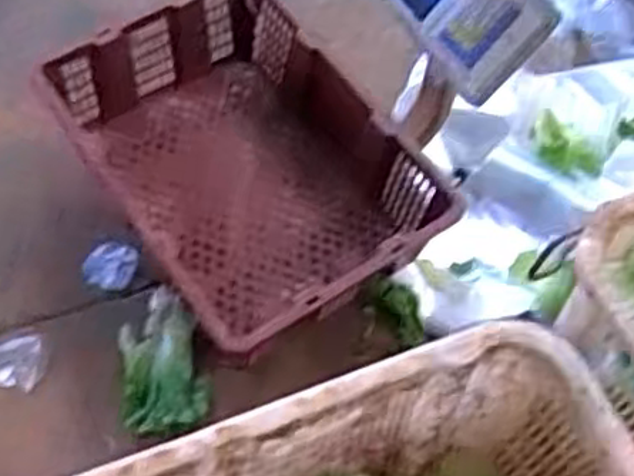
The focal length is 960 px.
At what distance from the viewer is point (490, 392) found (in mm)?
1023

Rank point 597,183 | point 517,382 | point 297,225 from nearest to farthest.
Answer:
point 517,382
point 297,225
point 597,183

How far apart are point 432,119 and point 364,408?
56.2cm

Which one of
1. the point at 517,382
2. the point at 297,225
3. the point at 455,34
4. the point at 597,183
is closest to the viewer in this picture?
the point at 517,382

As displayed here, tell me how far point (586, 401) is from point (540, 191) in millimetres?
531

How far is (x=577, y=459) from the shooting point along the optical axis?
95.7 cm

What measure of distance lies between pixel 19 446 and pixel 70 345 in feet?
0.48

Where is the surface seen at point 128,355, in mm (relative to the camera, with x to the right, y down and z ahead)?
(-248, 154, 1266)

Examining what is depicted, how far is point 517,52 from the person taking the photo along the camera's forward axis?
1.14 meters

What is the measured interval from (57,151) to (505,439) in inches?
30.21

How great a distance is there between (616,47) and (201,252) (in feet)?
2.71

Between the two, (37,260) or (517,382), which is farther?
(37,260)

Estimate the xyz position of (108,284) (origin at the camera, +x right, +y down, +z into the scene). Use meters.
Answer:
(-0.294, 0.065, 1.354)

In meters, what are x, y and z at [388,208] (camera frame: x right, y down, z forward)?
(0.096, -0.040, 1.289)

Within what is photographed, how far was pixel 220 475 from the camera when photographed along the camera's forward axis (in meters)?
0.92

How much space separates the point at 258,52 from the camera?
1386 mm

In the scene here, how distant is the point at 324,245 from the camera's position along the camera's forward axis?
4.194ft

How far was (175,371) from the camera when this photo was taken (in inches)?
50.18

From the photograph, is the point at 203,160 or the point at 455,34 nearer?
the point at 455,34

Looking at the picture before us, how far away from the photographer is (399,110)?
1420 millimetres

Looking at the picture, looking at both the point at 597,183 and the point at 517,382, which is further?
the point at 597,183

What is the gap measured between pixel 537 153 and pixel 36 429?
819 millimetres

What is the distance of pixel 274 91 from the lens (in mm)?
1379
